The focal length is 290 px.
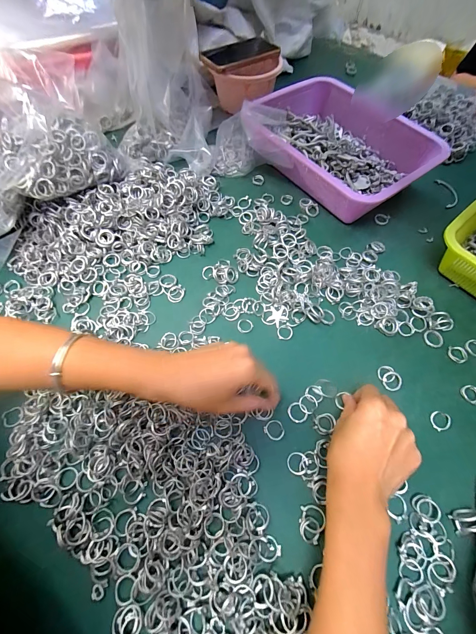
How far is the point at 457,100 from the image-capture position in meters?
0.589

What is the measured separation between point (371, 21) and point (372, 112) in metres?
1.399

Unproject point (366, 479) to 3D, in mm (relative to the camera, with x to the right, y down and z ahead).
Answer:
(102, 128, 236)

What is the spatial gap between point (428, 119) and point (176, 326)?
61.6 cm

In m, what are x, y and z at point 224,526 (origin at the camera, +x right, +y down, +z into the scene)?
(-0.013, 0.199, 0.289)

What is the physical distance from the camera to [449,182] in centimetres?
51.4

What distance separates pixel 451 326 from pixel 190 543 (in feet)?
1.289

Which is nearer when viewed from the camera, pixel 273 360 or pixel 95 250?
pixel 273 360

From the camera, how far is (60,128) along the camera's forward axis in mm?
429

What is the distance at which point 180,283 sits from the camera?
0.422 metres

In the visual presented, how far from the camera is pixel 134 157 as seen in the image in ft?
1.708

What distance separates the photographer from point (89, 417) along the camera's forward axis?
13.00 inches

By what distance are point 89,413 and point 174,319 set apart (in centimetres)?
14.4

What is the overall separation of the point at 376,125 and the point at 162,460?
629mm

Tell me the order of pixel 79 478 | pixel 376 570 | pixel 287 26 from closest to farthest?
pixel 376 570 < pixel 79 478 < pixel 287 26

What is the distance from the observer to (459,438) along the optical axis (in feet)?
1.075

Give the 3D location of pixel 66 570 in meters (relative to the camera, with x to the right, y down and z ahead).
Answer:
(-0.164, 0.241, 0.295)

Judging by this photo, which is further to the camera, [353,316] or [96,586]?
[353,316]

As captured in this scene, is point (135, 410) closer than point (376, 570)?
No

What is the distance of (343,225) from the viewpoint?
1.539 feet

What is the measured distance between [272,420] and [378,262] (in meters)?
0.282

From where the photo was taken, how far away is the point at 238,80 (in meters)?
0.522

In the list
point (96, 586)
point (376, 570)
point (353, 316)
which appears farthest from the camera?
point (353, 316)
